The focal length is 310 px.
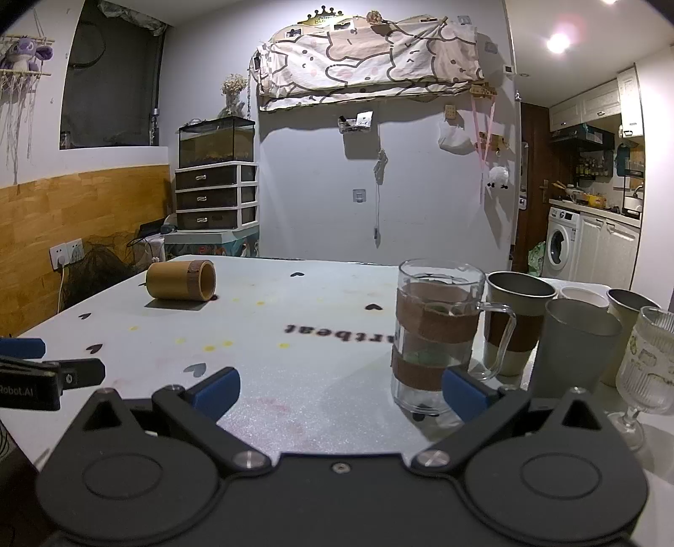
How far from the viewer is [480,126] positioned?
101.8 centimetres

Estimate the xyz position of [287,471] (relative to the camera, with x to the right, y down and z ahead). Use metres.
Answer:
(-0.011, 0.034, 0.052)

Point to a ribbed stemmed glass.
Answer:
(644, 370)

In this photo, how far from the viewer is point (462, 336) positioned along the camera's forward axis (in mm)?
231

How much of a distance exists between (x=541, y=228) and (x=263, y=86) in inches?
117.88

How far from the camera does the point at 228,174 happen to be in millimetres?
1110

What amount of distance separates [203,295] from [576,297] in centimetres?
53.5

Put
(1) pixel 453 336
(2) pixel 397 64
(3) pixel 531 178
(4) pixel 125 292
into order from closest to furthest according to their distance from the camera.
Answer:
1. (1) pixel 453 336
2. (4) pixel 125 292
3. (2) pixel 397 64
4. (3) pixel 531 178

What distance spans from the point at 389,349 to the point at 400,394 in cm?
10.7

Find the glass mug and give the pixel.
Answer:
[438, 332]

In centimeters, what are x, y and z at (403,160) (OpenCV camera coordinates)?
(23.6, -52.1, 115.3)

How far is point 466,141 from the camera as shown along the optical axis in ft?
3.476

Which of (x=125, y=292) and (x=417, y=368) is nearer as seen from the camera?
(x=417, y=368)

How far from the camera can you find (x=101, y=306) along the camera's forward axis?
1.536ft

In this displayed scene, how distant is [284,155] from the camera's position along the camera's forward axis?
1246 mm

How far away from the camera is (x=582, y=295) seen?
27.6 cm

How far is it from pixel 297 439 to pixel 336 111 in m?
1.243

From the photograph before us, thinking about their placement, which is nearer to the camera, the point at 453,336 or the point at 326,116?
the point at 453,336

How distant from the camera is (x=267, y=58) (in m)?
1.064
